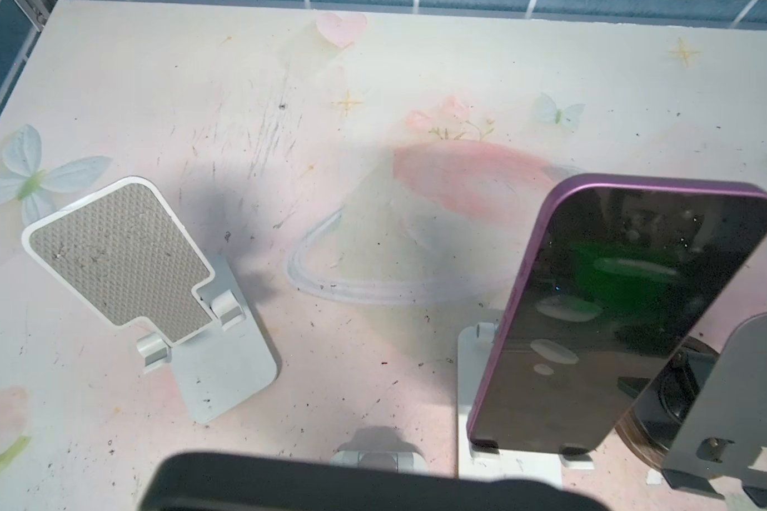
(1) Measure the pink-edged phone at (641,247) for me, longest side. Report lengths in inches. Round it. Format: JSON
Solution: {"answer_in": 6}
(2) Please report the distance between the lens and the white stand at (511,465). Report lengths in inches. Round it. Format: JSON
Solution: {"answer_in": 9}
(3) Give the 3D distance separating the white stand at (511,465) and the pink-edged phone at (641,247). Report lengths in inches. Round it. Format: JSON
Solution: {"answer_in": 6}
